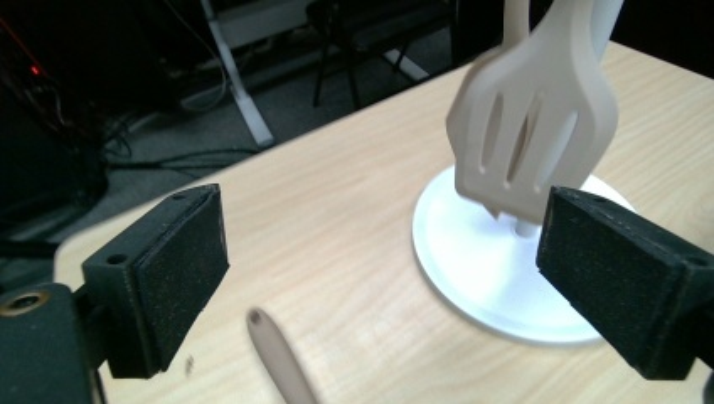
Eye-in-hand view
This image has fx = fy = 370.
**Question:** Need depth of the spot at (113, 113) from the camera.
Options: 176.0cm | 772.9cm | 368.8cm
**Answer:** 176.0cm

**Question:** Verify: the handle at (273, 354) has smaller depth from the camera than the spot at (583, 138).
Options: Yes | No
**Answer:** No

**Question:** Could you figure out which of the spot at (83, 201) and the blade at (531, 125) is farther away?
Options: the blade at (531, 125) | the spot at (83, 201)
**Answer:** the spot at (83, 201)

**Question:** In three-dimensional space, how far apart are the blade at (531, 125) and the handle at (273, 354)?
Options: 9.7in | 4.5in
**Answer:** 9.7in

